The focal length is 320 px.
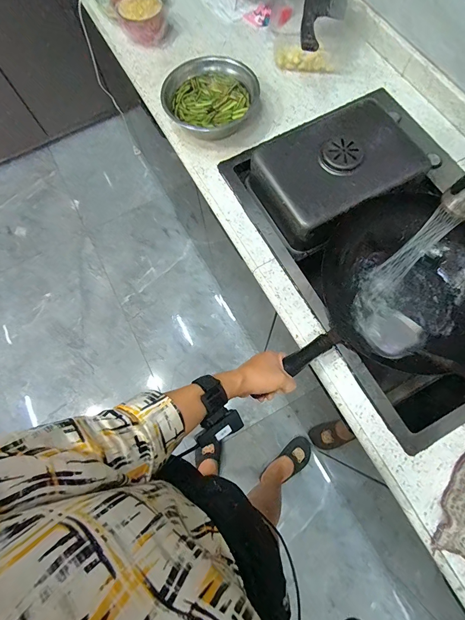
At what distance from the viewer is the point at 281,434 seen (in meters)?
1.32

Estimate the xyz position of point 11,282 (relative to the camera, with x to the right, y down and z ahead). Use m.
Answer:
(-1.022, -0.127, 1.475)

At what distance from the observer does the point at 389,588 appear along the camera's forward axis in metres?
1.17

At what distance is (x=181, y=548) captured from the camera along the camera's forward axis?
242 millimetres

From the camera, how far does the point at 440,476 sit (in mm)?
518

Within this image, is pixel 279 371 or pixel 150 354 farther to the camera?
pixel 150 354

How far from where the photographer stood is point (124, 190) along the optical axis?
1.71 metres

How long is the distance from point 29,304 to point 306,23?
1.46m

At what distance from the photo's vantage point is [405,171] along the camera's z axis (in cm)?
61.6

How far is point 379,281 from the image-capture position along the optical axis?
2.109ft

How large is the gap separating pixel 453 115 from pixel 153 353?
1.26m

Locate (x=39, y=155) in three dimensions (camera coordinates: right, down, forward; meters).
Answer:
(-1.069, -0.857, 1.760)

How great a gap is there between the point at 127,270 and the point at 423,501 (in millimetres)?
1407

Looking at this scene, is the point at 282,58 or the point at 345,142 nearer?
the point at 345,142

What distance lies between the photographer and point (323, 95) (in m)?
0.78

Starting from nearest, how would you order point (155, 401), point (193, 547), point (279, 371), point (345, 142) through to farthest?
1. point (193, 547)
2. point (155, 401)
3. point (279, 371)
4. point (345, 142)

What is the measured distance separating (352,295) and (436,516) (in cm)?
38.8

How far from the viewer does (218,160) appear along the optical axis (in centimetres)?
72.6

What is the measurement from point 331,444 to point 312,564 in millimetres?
427

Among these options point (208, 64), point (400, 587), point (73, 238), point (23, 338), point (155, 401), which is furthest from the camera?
point (73, 238)

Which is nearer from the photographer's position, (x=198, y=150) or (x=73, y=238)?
(x=198, y=150)

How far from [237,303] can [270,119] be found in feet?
2.78

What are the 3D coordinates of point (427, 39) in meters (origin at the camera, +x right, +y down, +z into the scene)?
(0.452, -0.628, 0.737)
